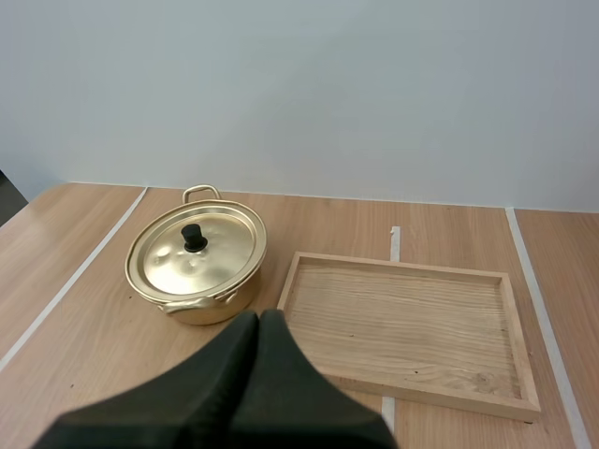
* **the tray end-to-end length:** 0.260 m
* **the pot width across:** 0.167 m
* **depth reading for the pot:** 0.417 m
